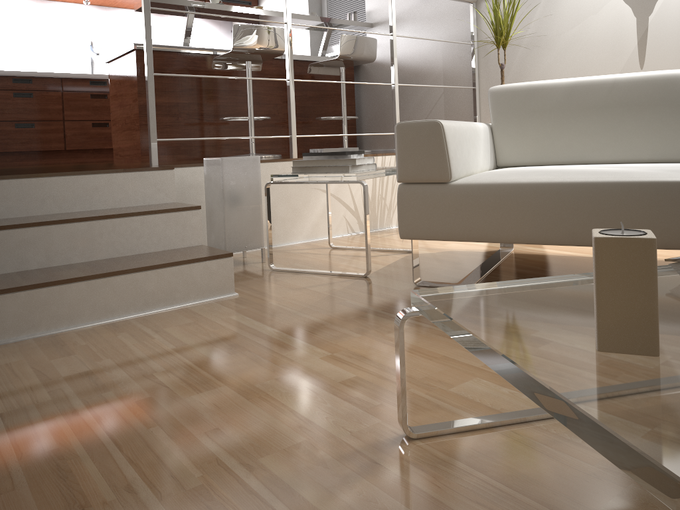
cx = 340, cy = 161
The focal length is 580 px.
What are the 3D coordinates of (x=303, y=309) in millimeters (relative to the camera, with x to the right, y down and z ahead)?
(-113, 461, 1823)

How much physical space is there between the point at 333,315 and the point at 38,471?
92 cm

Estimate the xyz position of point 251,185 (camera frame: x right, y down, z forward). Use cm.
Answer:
(-39, 10, 256)

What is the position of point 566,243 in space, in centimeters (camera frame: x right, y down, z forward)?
(66, 24, 169)

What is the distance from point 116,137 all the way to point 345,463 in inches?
149

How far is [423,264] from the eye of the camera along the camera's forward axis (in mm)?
2413

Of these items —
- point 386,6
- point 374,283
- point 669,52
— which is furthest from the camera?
point 386,6

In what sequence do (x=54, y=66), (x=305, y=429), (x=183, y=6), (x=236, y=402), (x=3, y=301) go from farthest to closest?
(x=54, y=66) > (x=183, y=6) > (x=3, y=301) > (x=236, y=402) > (x=305, y=429)

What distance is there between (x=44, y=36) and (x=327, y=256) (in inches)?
172

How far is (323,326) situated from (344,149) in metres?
0.89

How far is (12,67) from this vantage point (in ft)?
17.9

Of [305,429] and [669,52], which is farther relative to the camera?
[669,52]

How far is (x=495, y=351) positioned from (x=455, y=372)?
61 centimetres

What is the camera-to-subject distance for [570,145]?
2.23m

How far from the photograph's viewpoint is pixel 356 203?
3.33 m

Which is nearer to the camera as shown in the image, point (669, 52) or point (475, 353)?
point (475, 353)

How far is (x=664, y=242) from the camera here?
157cm

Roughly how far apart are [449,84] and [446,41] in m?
0.46

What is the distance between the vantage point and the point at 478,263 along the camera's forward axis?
7.85 feet

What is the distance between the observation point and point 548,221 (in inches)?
66.9

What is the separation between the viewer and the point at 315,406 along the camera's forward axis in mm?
1133

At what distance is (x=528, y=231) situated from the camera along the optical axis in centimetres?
173

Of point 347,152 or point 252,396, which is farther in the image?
point 347,152
